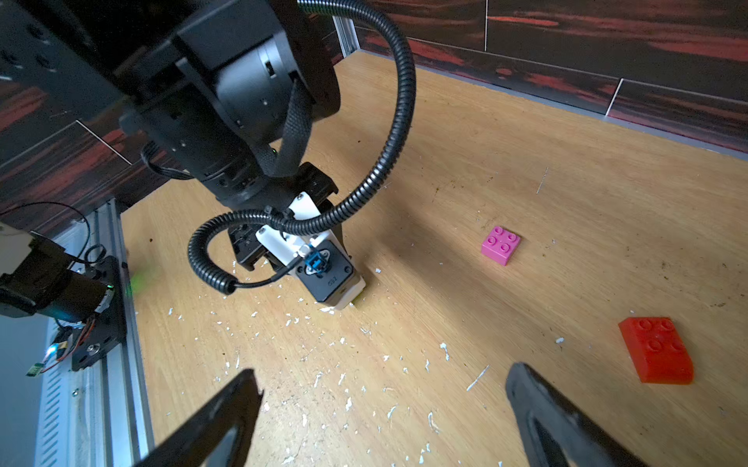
Q1. If the pink studded plastic brick at (502,242) is pushed straight away from the red studded plastic brick at (655,346), which way does the pink studded plastic brick at (502,242) slide in the image, left or right? Answer in JSON.
A1. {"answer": "left"}

Q2. In a left-right flipped copy of this image, is the gripper to the left or right of the pink studded plastic brick at (502,242)? Answer in JSON.
A2. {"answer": "right"}

Q3. If objects were handed over in order from the top of the image to the bottom, which of the pink studded plastic brick at (502,242) or the red studded plastic brick at (655,346) would be handed over last? Answer in JSON.
A3. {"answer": "the red studded plastic brick"}

Q4. Is the gripper's left side, from the camera's view, the side facing the red studded plastic brick at (655,346)? Answer in JSON.
A4. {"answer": "no"}

